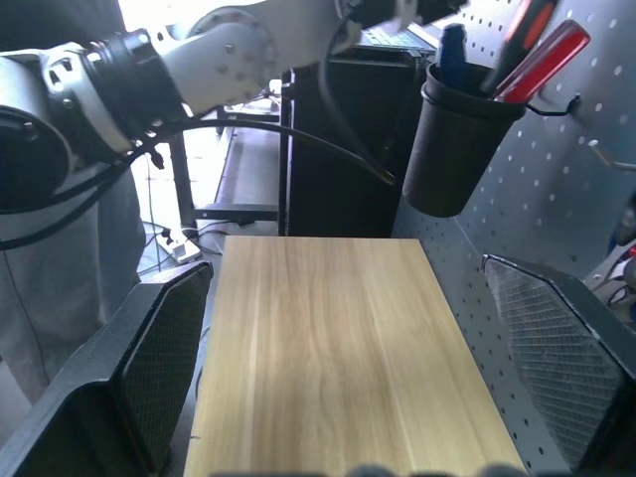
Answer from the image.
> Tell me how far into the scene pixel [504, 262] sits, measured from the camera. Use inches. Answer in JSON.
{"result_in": 3.8}
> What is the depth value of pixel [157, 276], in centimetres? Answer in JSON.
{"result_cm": 8.7}
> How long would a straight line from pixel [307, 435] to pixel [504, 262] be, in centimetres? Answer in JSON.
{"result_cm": 30.2}
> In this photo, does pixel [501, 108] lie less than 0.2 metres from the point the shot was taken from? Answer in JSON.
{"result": false}
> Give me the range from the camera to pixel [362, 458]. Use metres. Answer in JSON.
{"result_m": 0.331}
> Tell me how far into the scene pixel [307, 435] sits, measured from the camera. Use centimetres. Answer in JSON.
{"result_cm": 34.3}
